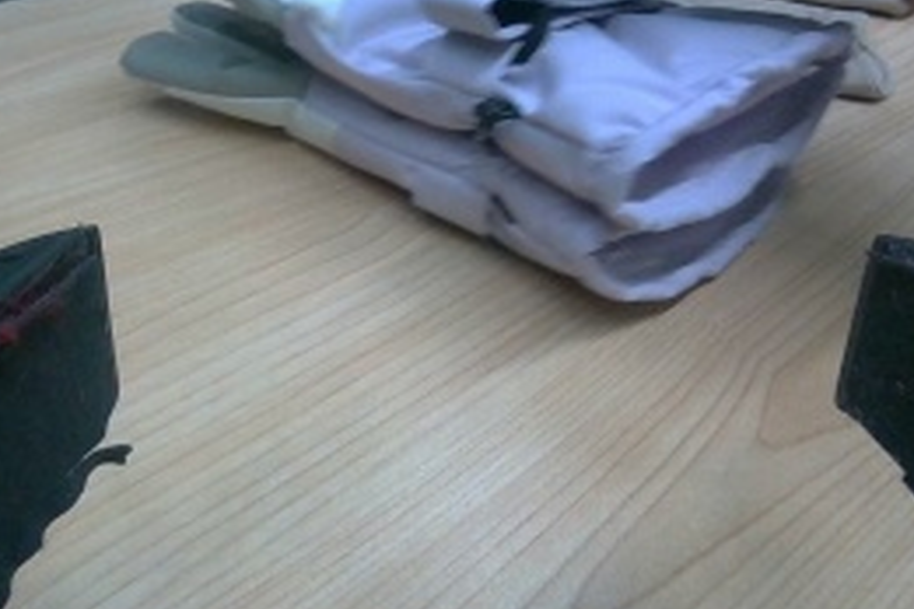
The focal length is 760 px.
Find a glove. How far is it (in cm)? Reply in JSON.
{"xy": [649, 103], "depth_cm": 18.5}
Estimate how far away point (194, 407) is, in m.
0.177
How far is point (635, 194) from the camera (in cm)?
18.1
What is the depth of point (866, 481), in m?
0.152
